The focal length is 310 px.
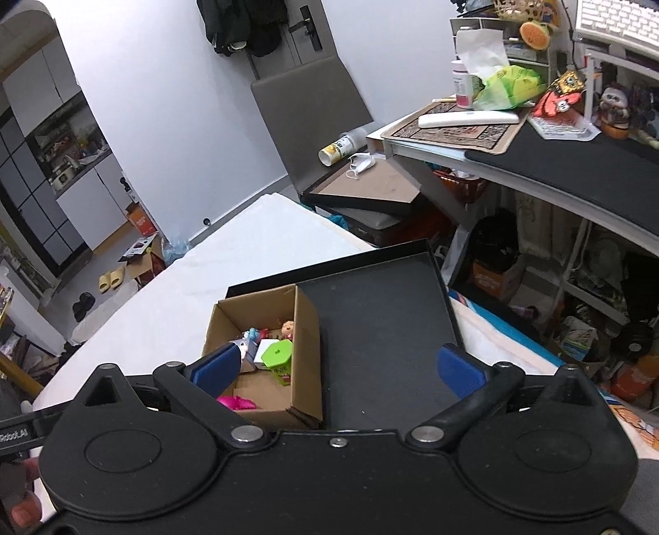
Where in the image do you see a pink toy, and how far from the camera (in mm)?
(237, 402), 407 mm

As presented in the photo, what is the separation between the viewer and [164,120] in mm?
1343

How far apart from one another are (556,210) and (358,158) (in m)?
0.646

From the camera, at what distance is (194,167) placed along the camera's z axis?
1589 mm

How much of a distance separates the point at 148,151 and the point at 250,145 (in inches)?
25.31

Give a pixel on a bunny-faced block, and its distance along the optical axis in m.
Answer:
(247, 344), 0.484 m

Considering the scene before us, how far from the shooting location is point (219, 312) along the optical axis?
0.501 metres

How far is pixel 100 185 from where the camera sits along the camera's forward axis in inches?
83.33

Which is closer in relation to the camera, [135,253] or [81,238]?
[135,253]

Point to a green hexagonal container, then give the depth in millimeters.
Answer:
(278, 357), 435 millimeters

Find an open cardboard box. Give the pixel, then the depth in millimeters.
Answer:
(307, 350), 420 millimeters

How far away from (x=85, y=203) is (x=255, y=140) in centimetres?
188.5

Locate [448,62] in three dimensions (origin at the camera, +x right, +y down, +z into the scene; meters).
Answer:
(0.318, -0.606, 0.691)

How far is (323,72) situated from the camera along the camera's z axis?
954 millimetres

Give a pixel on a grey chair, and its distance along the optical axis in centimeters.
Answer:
[309, 111], 97.0 centimeters

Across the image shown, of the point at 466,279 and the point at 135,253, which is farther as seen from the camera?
the point at 135,253

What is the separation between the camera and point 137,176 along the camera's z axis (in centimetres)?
139.2

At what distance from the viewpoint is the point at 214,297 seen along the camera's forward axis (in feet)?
2.218

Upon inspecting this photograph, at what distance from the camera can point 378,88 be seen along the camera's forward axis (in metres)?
0.970

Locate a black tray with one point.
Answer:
(382, 321)

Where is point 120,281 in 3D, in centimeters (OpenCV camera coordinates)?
(-155.9, 6.3, 179.3)

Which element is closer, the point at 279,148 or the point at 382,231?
the point at 382,231

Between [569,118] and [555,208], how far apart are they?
0.264m
